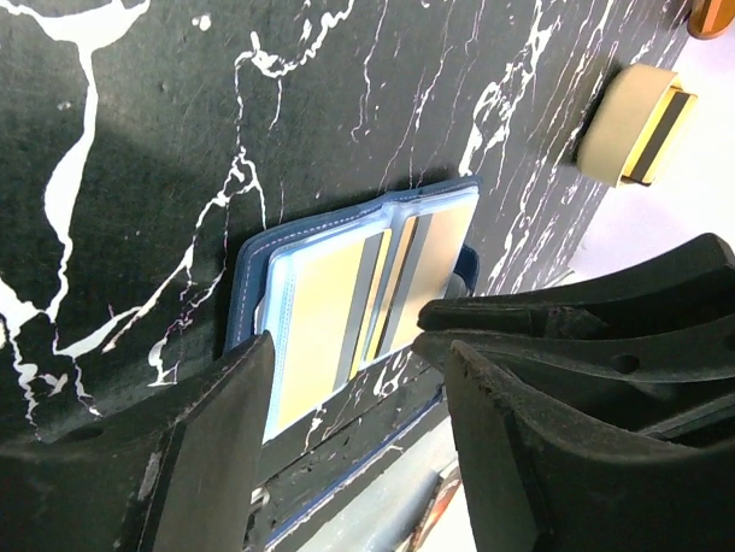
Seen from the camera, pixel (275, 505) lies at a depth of 279 millimetres.
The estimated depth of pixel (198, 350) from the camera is 155 millimetres.
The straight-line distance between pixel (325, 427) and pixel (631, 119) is 338 millimetres.
